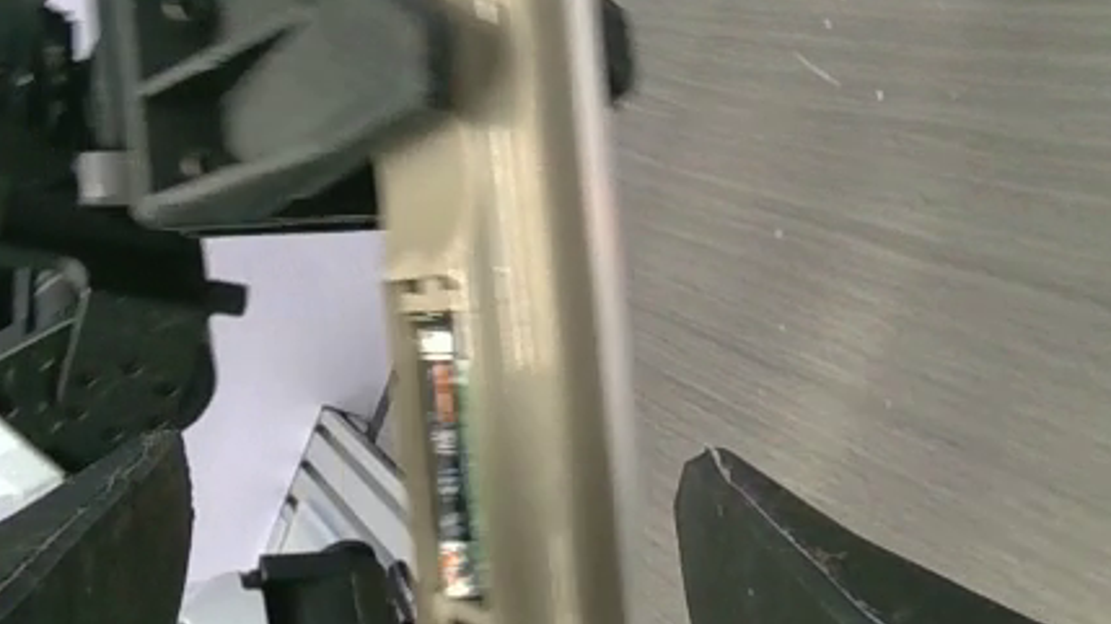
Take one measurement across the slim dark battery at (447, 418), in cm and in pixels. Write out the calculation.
Actual span ≈ 4.2 cm
Endpoints: (439, 313), (461, 600)
Span in pixels = √((461 - 439)² + (600 - 313)²) = 288 px
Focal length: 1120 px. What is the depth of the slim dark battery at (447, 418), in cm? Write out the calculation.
Depth = focal length × actual span / span in pixels = 1120 × 4.2 / 288 = 16.3 cm
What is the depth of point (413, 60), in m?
0.145
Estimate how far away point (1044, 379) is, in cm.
38.5
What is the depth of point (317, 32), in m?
0.167
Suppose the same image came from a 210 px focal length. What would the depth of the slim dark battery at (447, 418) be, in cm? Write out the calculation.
Depth = focal length × actual span / span in pixels = 210 × 4.2 / 288 = 3.1 cm
